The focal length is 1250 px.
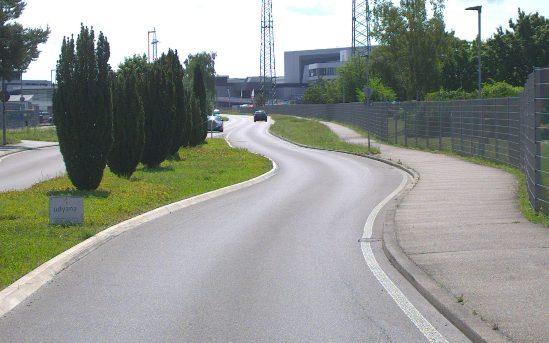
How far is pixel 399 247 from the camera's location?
14.6 m

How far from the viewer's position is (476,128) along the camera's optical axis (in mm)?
44136

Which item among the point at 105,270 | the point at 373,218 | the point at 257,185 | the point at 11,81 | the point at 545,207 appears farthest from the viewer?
the point at 11,81

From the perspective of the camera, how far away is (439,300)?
10.7 metres

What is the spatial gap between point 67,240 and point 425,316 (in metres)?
6.91

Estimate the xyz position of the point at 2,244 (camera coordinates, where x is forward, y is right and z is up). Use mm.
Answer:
(15077, -3281, -872)

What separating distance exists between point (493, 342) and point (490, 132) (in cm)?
3316

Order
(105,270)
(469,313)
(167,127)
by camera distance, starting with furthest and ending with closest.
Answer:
(167,127), (105,270), (469,313)

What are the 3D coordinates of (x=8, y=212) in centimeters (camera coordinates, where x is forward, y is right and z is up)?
(1940, -412, -63)

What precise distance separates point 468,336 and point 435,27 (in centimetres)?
6465

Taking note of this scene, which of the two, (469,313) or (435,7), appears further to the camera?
(435,7)

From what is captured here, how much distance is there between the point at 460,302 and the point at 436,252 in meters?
3.67

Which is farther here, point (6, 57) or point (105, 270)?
point (6, 57)

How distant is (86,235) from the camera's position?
16386mm

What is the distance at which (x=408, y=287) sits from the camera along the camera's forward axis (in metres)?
11.6

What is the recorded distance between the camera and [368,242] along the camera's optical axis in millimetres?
15941

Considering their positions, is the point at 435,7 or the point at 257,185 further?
the point at 435,7

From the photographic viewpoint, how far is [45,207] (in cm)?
1982

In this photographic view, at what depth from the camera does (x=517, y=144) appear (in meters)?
35.7

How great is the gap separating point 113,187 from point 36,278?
12.7 m

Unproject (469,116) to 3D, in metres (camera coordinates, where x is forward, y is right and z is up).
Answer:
(46.07, 7.14, 1.99)

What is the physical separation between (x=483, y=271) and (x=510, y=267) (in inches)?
12.9

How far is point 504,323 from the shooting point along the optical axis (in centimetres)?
882
